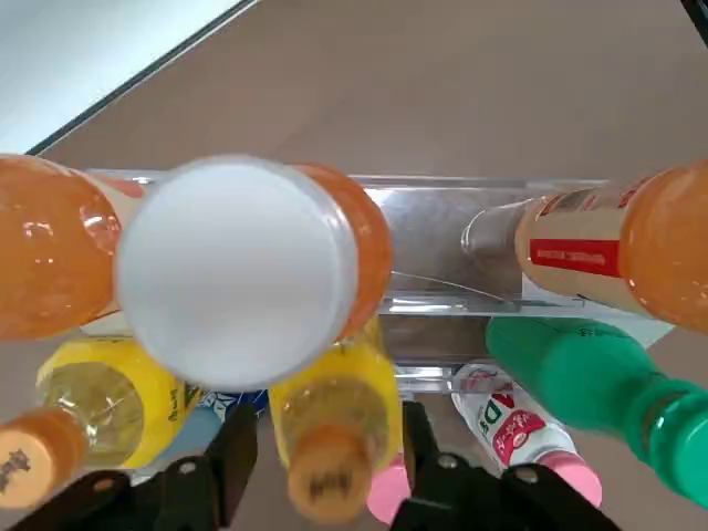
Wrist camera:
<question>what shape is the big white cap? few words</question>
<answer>round, like a disc</answer>
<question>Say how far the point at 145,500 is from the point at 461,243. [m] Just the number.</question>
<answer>0.214</answer>
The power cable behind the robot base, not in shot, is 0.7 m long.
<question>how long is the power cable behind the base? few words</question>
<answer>0.7 m</answer>
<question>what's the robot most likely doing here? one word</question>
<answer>grasping</answer>
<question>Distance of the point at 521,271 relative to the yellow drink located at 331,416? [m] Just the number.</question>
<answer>0.164</answer>
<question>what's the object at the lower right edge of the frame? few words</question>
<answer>green bottle</answer>
